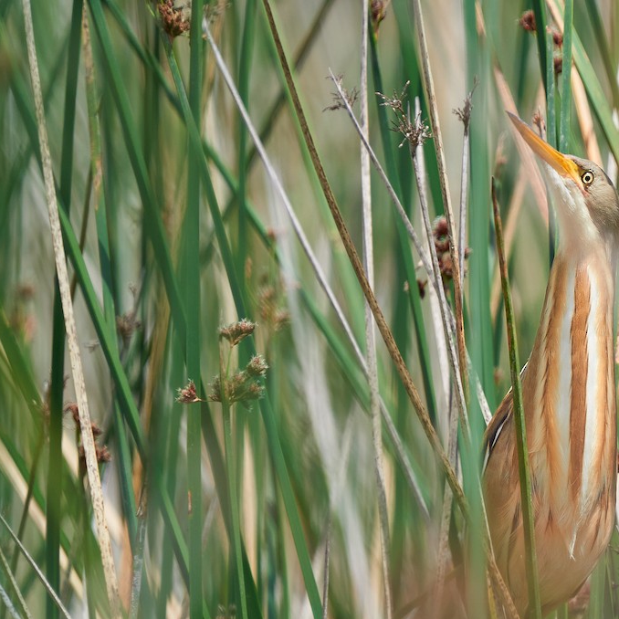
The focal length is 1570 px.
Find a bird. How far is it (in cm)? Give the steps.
Position in the image: (561, 396)
Opposite edges: (544, 612), (588, 160)
Apparent size = √((588 - 544)² + (612 - 160)²) = 454 px
Actual size ≈ 23.0 cm
Depth = focal length × actual size / apparent size = 1570 × 23.0 / 454 = 79.5 cm
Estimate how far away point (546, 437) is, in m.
0.798
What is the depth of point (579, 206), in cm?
80.0
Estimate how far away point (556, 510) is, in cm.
78.4
